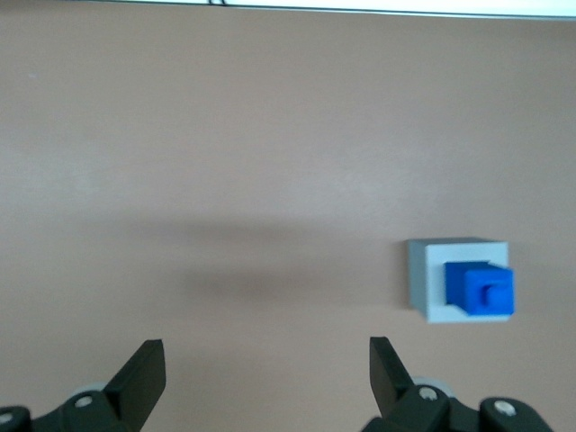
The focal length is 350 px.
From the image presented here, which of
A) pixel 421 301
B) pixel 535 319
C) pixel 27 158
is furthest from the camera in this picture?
pixel 27 158

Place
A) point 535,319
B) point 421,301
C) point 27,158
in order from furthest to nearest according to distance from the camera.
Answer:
point 27,158, point 535,319, point 421,301

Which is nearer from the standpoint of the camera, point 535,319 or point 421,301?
point 421,301

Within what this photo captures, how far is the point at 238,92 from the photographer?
19.05 inches

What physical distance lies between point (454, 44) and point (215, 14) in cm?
33.4

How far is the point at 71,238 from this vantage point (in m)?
0.50

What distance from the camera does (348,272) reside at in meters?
0.48

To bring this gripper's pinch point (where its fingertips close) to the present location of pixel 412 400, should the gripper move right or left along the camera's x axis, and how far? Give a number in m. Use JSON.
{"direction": "right", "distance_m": 0.042}

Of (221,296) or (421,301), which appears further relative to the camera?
(221,296)

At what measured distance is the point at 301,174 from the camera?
0.48m

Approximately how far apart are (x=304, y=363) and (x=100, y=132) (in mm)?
439

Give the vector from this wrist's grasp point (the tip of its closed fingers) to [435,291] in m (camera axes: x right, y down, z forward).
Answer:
(0.175, 0.033, 0.243)

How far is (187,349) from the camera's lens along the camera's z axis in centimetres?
49.4

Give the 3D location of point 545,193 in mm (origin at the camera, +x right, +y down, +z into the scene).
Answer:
(344, -32, 466)

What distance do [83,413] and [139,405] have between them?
0.03 m

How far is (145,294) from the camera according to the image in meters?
0.50

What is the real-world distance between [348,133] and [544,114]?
0.866 ft

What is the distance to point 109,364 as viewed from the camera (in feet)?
1.64

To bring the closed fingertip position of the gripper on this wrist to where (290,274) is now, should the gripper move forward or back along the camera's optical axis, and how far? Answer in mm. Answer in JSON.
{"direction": "forward", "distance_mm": 330}

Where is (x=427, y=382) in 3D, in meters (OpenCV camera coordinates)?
(0.187, 0.229, 0.476)

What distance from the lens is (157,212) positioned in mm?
493

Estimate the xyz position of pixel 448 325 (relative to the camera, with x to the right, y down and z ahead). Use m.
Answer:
(0.216, 0.150, 0.475)

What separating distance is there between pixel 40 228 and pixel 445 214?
57.8 centimetres

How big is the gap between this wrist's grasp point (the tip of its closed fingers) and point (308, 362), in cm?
36.5

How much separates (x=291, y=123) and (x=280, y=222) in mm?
138

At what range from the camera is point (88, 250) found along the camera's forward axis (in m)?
0.50
